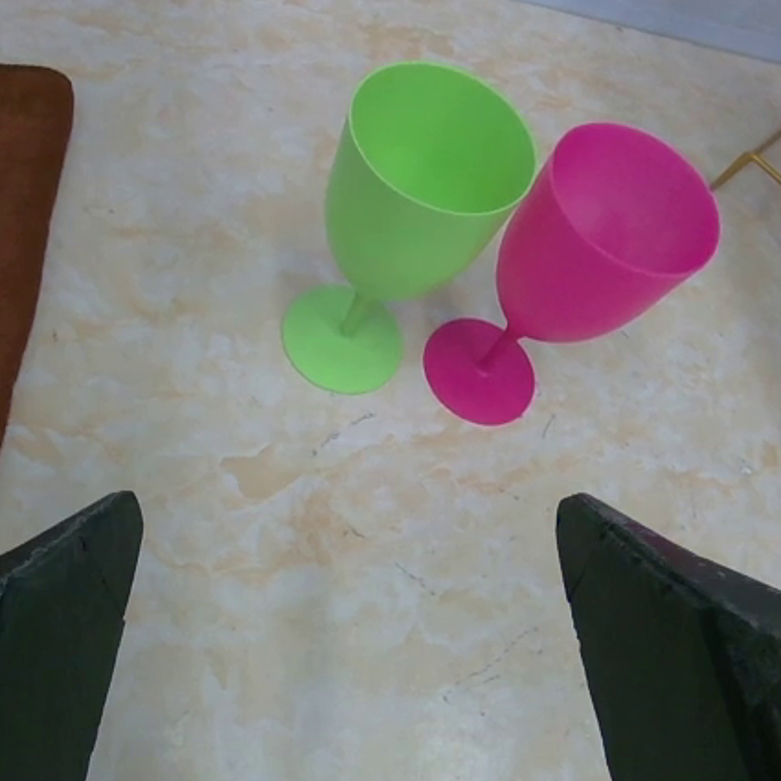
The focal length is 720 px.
Robot, how far forward along the gripper's axis is the stem at pixel (489, 359) from your fingertips? Answer: 9.1 in.
Sideways adjustment for the stem at pixel (489, 359)? Answer: Right by 3.3 in.
